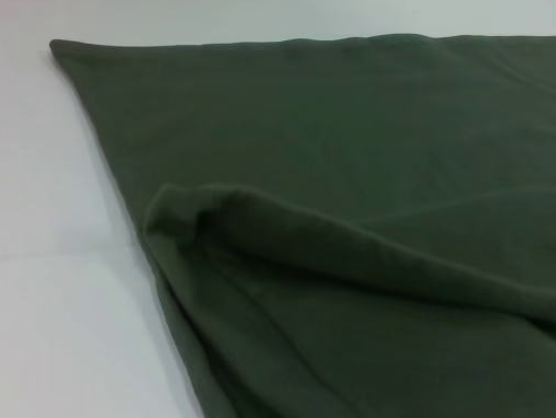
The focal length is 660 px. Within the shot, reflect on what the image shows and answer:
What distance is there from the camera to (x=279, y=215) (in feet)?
0.902

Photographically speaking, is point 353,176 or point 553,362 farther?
point 353,176

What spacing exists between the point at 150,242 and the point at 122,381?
6.9cm

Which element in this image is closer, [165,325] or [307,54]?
[165,325]

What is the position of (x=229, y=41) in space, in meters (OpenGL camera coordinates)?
(-0.038, 0.131, -0.527)

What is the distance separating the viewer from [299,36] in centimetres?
55.6

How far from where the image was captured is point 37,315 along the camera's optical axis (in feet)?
0.844

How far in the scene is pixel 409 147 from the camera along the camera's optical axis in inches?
16.28

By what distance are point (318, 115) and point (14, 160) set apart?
18.8 cm

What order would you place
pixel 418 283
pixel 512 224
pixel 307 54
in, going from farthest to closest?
pixel 307 54 > pixel 512 224 > pixel 418 283

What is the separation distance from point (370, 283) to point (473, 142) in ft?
0.587

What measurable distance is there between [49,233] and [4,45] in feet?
0.719

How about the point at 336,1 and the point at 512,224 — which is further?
the point at 336,1

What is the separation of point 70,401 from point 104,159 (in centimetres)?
16.3

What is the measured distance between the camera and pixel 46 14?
519mm

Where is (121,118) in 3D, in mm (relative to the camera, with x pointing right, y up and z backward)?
(-92, 53, -396)

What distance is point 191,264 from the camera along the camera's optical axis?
11.27 inches

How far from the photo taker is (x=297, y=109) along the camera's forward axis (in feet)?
1.440

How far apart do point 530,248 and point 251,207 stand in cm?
15.4

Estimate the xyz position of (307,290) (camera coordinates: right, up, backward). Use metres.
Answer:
(0.013, -0.035, -0.284)

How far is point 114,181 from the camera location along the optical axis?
34.2 cm

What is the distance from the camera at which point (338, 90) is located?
0.473 meters

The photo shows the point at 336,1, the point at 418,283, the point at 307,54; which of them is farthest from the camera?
the point at 336,1
